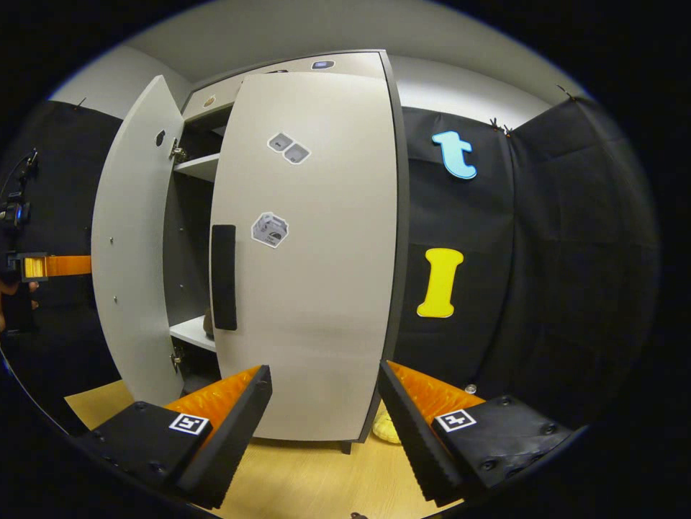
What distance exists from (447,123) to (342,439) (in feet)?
4.27

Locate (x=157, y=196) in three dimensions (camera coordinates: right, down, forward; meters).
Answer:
(-0.421, -0.170, 0.371)

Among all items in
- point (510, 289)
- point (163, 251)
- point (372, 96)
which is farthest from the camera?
point (510, 289)

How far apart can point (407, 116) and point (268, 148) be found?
2.926 ft

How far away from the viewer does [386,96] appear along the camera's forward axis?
0.26 meters

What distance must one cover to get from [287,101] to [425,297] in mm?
845

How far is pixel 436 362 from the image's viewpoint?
88.5cm

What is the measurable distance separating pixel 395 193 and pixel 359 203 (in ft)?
0.16

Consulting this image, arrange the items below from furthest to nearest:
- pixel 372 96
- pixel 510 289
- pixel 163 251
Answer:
pixel 510 289 → pixel 163 251 → pixel 372 96

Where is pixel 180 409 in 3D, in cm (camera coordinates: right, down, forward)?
(-7.4, 7.9, 6.2)

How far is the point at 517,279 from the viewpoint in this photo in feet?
2.61

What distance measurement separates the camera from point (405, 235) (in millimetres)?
275

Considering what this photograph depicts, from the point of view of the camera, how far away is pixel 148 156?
316 mm

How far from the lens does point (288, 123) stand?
0.27 m

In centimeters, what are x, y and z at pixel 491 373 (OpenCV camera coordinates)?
(75.1, 62.2, 83.7)

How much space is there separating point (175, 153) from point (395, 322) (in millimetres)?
630

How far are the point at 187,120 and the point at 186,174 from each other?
0.18 metres

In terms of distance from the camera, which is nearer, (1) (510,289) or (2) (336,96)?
(2) (336,96)

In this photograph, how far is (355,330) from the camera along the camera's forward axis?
0.923 ft

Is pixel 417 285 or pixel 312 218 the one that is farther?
pixel 417 285

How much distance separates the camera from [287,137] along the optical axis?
26.8 cm

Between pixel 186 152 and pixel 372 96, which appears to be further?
pixel 186 152

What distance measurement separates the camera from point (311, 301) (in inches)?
10.98
